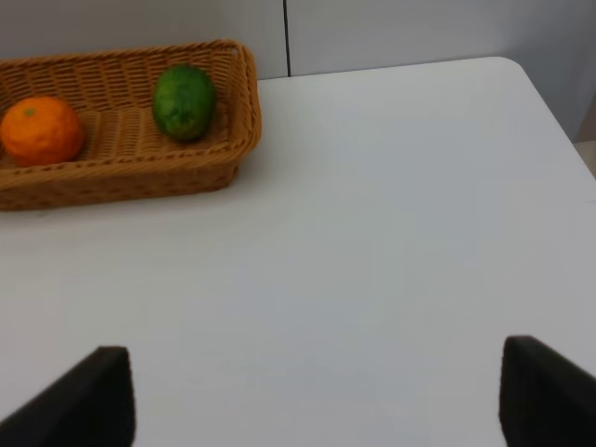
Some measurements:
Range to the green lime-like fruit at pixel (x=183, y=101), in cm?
Roughly 48.9 cm from the viewpoint.

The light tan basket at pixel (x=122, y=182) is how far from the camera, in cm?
Roughly 47.3 cm.

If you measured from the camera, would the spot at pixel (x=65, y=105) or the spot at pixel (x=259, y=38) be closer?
Closer: the spot at pixel (x=65, y=105)

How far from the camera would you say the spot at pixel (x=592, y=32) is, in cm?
Depth: 61.0 cm.

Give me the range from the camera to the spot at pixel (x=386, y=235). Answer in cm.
Maybe 45.5 cm.

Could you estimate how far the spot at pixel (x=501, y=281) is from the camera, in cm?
Somewhere near 41.6 cm.

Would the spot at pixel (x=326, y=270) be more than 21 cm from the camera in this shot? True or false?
true

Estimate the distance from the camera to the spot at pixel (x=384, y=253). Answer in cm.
Its depth is about 44.2 cm.

